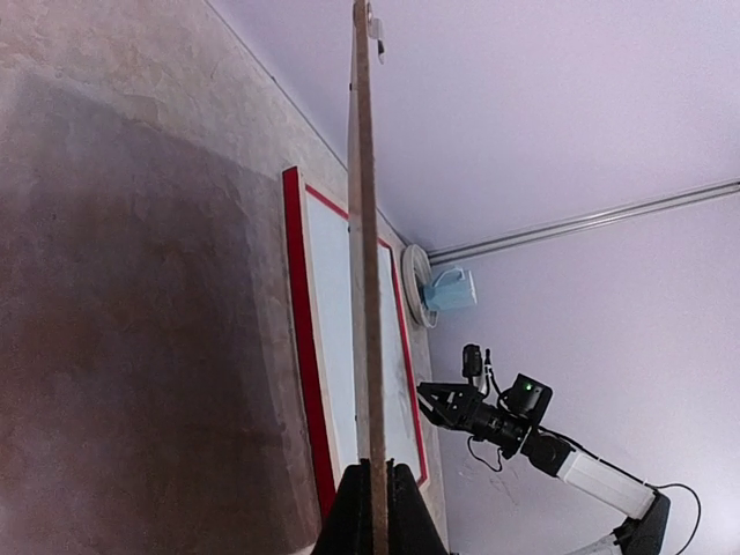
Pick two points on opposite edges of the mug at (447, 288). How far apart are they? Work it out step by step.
True span: about 8.6 cm
Edges: (445, 271), (451, 309)
Span in the image = sqrt((451 - 445)^2 + (309 - 271)^2) = 38 px
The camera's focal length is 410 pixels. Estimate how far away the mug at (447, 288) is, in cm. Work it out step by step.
Depth = focal length * true span / span in the image = 410 * 8.6 / 38 = 92.8 cm
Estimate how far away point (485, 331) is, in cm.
95.0
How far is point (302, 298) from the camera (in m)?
0.405
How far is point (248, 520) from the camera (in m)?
0.262
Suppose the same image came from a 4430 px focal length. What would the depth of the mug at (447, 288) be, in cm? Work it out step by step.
Depth = focal length * true span / span in the image = 4430 * 8.6 / 38 = 1002.6 cm
